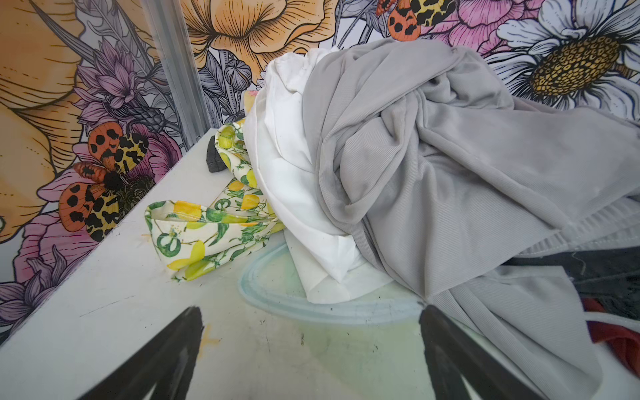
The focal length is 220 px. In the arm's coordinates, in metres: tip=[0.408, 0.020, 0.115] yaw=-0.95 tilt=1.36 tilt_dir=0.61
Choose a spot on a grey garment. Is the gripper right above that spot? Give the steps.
Grey garment: at (545, 342)
Spot straight below the gripper: (307, 392)
Error right in the picture: about 0.176 m
Error up in the picture: about 0.021 m
Picture right, in the arm's axes = (cos(yaw), sin(yaw)) = (cos(-0.95), sin(-0.95)) = (0.582, -0.813)
Picture up, in the arm's axes = (-sin(yaw), cos(yaw)) = (0.813, 0.582)
Move = error right * picture right + error up * picture up = 0.176 * (0.582, -0.813) + 0.021 * (0.813, 0.582) = (0.120, -0.131) m
New position = tip + move = (0.408, 0.020) + (0.120, -0.131) = (0.528, -0.111) m
Distance to move = sqrt(0.120^2 + (-0.131)^2) = 0.178 m
Lined up (within 0.02 m)? 0.178 >= 0.02, so no
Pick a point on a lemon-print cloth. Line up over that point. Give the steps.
Lemon-print cloth: at (201, 236)
Spot straight below the gripper: (307, 392)
Error right in the picture: about -0.082 m
Error up in the picture: about 0.075 m
Picture right, in the arm's axes = (cos(yaw), sin(yaw)) = (cos(-0.95), sin(-0.95)) = (0.582, -0.813)
Picture up, in the arm's axes = (-sin(yaw), cos(yaw)) = (0.813, 0.582)
Move = error right * picture right + error up * picture up = -0.082 * (0.582, -0.813) + 0.075 * (0.813, 0.582) = (0.013, 0.110) m
New position = tip + move = (0.408, 0.020) + (0.013, 0.110) = (0.421, 0.130) m
Distance to move = sqrt(0.013^2 + 0.110^2) = 0.111 m
Lined up already (within 0.02 m)? 0.111 >= 0.02, so no
